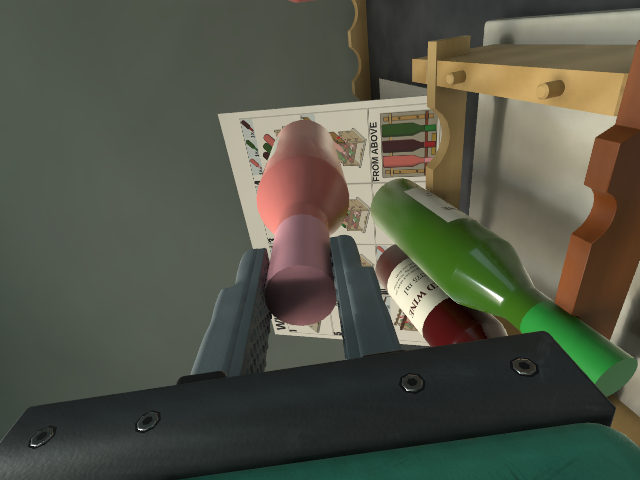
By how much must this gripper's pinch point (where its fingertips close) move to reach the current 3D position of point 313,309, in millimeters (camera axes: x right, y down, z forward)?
(6, 17, -23)

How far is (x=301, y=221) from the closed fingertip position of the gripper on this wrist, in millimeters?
18

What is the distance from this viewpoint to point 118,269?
725 mm

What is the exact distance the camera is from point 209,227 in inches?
29.18

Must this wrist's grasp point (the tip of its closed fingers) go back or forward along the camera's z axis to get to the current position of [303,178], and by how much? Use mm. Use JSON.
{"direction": "forward", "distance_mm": 39}

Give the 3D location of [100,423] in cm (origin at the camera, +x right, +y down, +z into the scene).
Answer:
(-4.2, 3.6, 7.1)

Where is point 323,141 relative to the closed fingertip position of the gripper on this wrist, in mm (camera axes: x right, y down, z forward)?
(11, -82, 107)

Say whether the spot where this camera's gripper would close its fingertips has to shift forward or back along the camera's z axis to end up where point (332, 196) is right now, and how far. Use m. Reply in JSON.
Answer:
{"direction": "forward", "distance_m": 0.041}

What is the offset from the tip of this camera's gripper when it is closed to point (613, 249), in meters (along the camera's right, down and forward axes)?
(0.161, -0.005, 0.027)

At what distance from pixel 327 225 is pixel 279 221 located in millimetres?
24

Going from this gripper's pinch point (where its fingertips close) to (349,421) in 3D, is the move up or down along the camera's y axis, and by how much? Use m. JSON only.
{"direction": "down", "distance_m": 0.022}

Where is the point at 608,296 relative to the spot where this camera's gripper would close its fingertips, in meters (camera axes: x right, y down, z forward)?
(0.173, 0.023, 0.046)

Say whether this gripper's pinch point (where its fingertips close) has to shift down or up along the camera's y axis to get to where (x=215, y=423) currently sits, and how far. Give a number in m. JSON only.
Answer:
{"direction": "down", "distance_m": 0.024}

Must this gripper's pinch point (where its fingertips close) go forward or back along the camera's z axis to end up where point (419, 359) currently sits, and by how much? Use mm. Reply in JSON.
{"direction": "back", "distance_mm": 91}

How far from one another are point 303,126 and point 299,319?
20.5cm

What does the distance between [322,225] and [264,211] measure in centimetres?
5.3

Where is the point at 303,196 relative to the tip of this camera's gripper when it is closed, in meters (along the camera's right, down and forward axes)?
(0.000, -0.032, 0.029)

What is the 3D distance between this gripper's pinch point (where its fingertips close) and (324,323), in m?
0.532

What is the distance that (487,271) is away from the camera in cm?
24.5

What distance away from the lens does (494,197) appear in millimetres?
379
